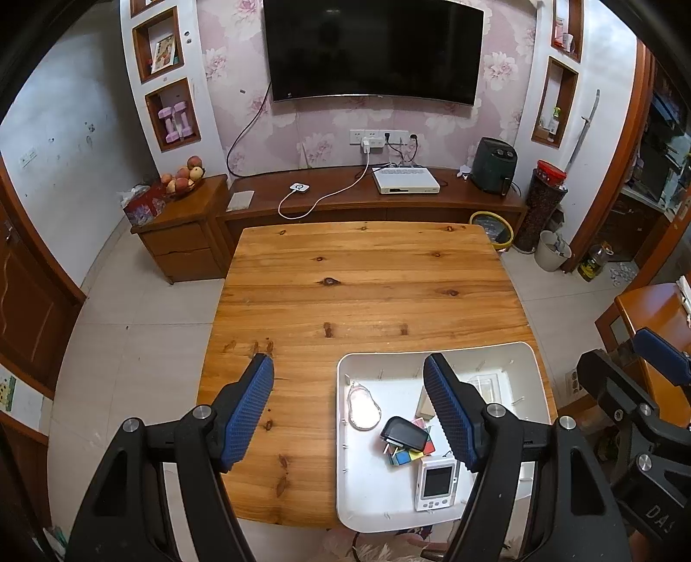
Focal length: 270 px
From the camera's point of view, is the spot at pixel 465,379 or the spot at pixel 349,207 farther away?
The spot at pixel 349,207
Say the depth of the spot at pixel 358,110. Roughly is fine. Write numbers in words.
One thousand one hundred sixty millimetres
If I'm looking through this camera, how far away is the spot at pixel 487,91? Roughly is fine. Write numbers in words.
One thousand seventeen millimetres
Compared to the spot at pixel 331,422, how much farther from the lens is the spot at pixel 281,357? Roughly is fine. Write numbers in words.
Sixty-six millimetres
